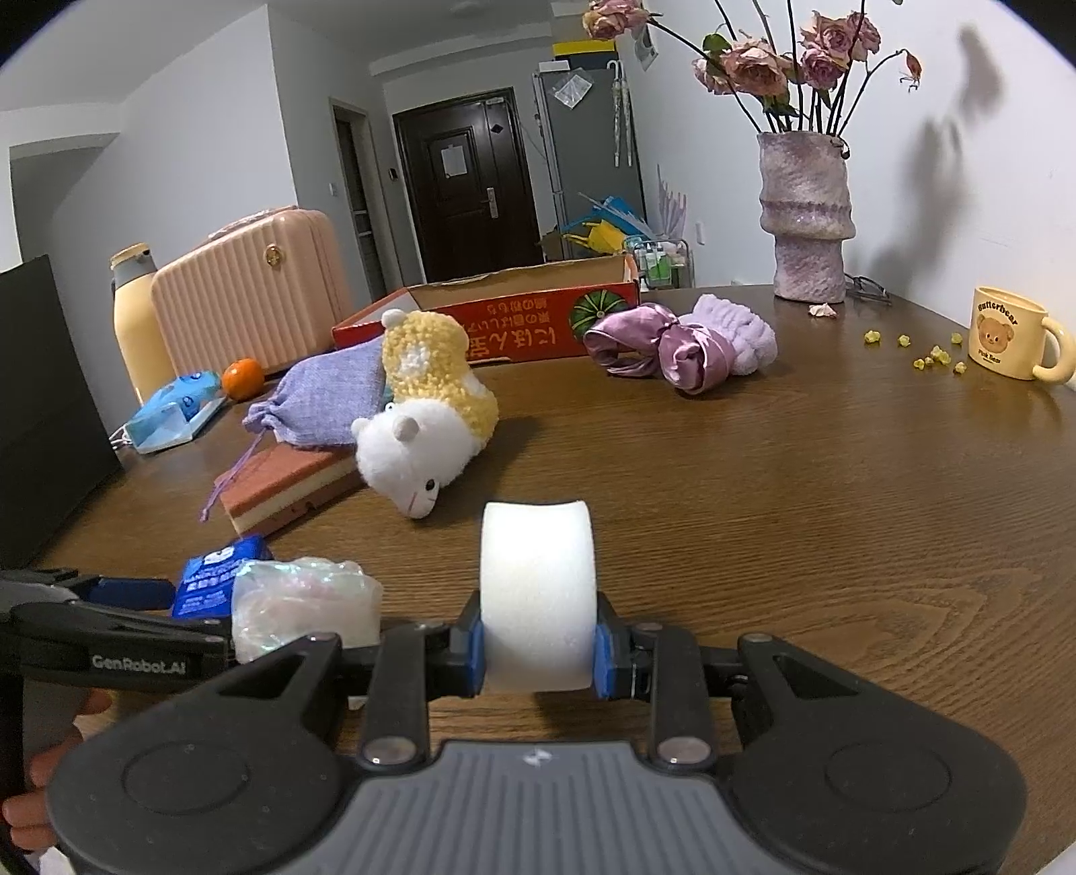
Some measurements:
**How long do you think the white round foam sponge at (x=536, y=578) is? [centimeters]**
It's 5 centimeters long.

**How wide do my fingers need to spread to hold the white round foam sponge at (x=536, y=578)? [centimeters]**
Around 3 centimeters, I'd say.

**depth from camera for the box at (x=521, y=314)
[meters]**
I'd say 0.47 meters.

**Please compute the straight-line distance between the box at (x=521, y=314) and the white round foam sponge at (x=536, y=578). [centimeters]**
It's about 40 centimeters.

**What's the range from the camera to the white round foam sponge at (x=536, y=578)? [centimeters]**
The white round foam sponge at (x=536, y=578) sits about 12 centimeters away.

